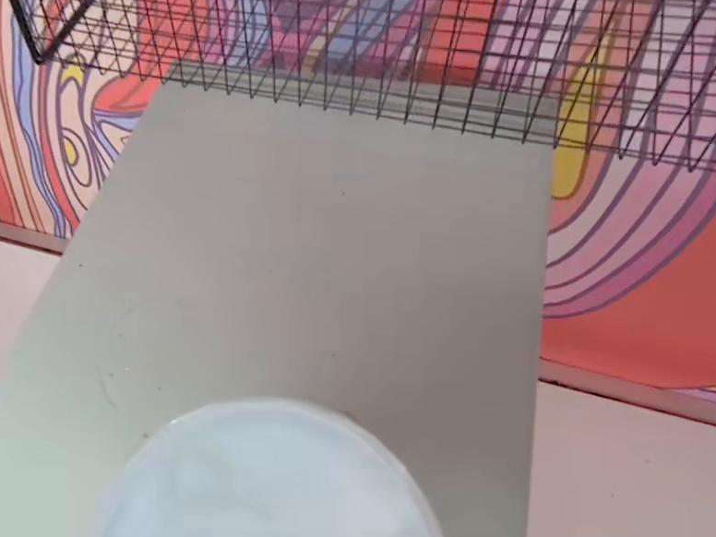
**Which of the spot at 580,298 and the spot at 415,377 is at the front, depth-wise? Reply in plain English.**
The nearer one is the spot at 415,377.

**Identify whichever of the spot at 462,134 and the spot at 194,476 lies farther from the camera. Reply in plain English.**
The spot at 462,134 is farther.

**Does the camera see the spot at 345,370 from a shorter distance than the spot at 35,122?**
yes

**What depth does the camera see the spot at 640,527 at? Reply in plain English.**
The spot at 640,527 sits about 59.4 cm away.

